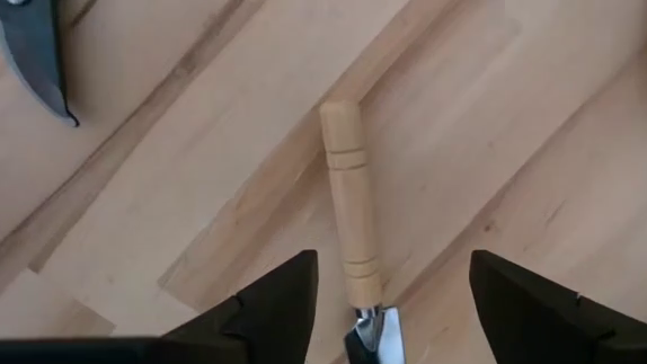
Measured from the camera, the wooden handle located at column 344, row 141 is 15 cm away.
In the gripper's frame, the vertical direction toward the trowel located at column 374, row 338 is down.
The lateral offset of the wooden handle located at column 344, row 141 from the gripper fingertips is 2 cm left.
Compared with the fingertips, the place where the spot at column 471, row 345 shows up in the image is lower.
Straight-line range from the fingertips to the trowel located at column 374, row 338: 8 cm.
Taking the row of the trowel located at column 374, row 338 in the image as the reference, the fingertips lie above it.
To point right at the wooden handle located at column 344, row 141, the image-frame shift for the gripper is up.
